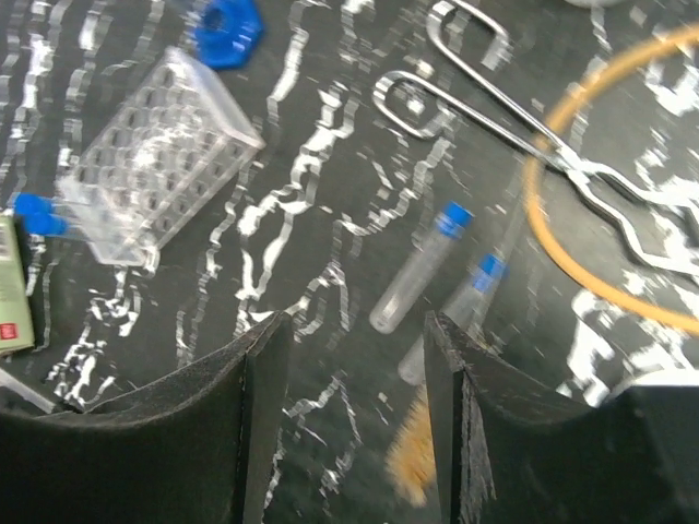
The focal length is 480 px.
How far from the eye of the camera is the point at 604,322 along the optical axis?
0.231 m

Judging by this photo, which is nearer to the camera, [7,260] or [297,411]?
[297,411]

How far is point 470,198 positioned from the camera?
262 mm

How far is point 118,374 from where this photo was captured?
0.365 m

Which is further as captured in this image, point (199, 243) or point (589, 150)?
point (199, 243)

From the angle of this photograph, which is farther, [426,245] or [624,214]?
[426,245]

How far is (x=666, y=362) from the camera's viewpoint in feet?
0.714

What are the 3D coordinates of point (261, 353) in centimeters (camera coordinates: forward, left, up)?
(10.8, 2.0, -2.1)

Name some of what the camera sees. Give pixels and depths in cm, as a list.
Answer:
- tube rack (160, 153): 35.4 cm

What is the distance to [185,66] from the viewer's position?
0.308 metres

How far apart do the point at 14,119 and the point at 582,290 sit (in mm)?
475

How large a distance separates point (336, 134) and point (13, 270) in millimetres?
300

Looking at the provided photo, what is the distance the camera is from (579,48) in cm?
24.2

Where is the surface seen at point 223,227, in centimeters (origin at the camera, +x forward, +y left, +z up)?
(33.1, 8.6, 2.3)

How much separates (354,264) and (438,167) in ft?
0.250

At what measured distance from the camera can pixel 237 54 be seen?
12.78 inches

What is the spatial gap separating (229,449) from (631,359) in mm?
214

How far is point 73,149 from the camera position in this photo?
15.62 inches
